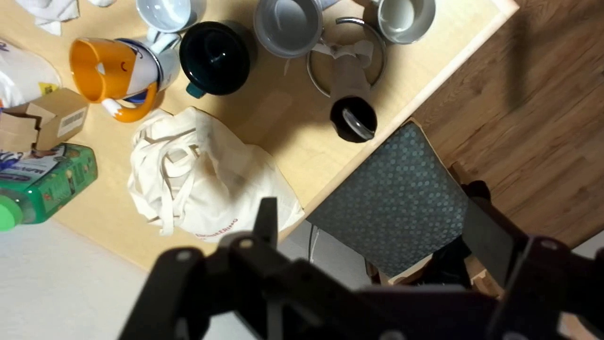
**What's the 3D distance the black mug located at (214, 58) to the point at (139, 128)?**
20.8 cm

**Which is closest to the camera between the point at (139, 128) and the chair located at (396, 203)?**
the point at (139, 128)

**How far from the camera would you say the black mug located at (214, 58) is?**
53.5 cm

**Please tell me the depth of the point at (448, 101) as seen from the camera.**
135.1 cm

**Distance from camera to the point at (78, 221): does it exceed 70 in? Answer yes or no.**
no

